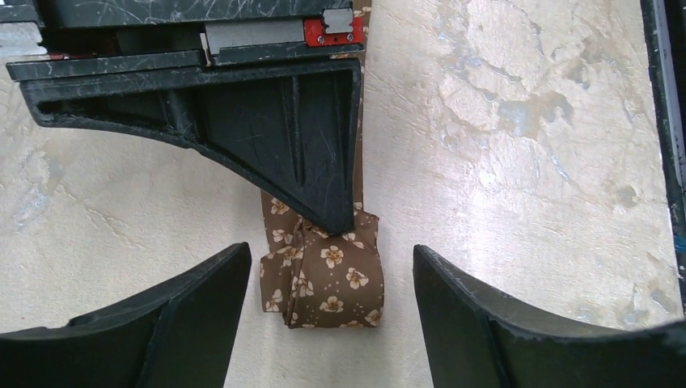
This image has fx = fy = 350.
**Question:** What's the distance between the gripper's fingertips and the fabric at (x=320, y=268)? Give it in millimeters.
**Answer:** It measures 10 mm.

